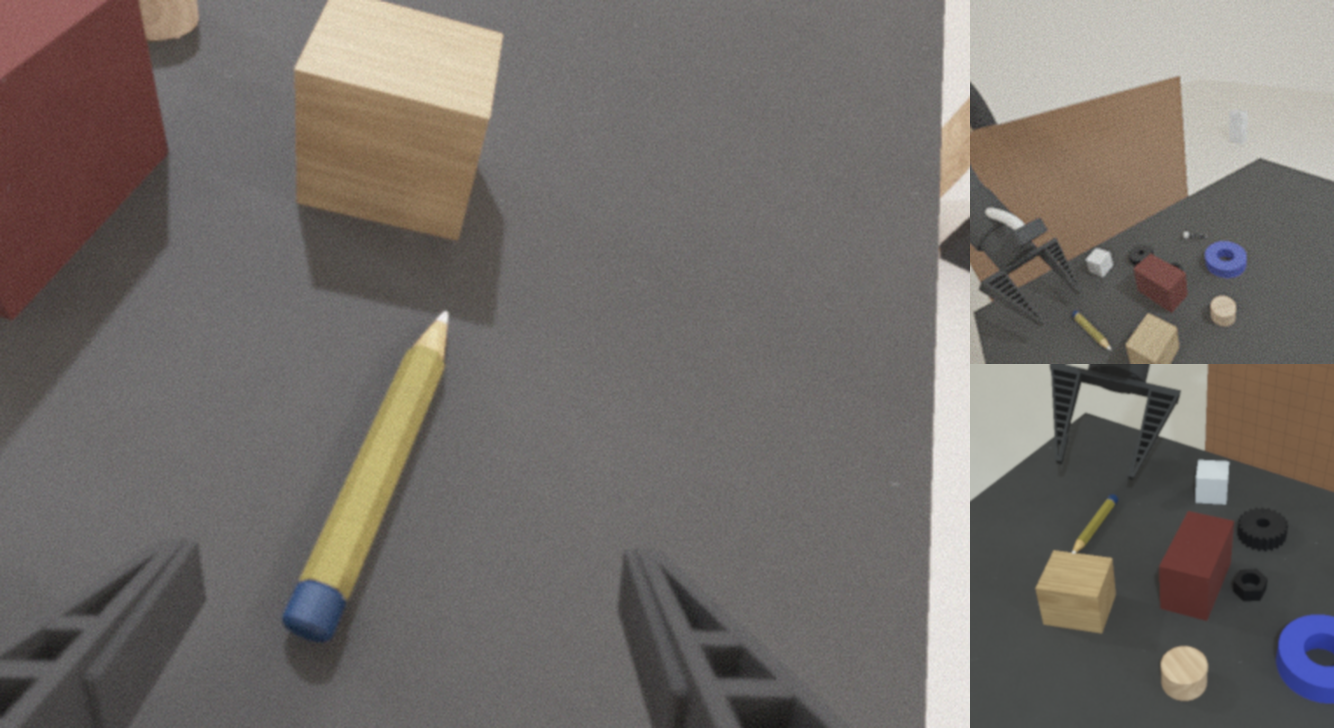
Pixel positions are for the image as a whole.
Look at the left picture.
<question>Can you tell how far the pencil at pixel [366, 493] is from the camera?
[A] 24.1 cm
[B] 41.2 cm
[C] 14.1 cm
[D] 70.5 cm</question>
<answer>C</answer>
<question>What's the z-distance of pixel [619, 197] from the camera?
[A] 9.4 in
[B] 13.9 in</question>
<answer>A</answer>
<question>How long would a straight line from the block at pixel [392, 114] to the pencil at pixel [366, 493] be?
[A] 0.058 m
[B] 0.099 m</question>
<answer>B</answer>
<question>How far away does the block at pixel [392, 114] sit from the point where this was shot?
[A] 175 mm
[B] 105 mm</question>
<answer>A</answer>
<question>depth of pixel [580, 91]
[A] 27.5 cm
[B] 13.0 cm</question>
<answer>A</answer>
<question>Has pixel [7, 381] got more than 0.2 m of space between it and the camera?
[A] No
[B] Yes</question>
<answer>A</answer>
